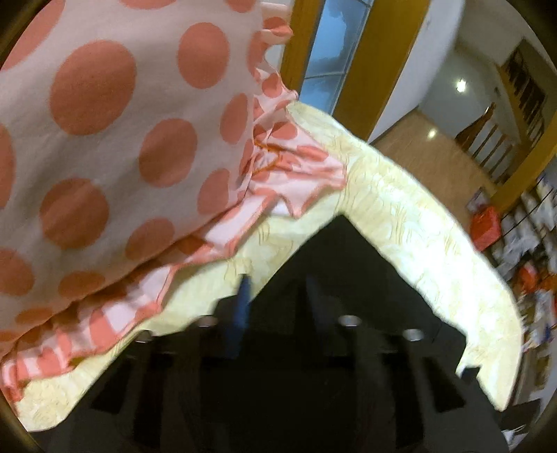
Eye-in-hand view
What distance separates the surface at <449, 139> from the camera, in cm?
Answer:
227.4 cm or so.
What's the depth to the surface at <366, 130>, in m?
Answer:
1.276 m from the camera.
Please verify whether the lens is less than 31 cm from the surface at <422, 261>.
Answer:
yes
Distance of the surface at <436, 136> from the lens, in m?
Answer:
It's about 2.186 m away.
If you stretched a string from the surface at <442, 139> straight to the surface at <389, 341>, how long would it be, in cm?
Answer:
They're about 340.9 cm apart.
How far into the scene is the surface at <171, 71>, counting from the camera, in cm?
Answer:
It's roughly 5.5 cm from the lens.
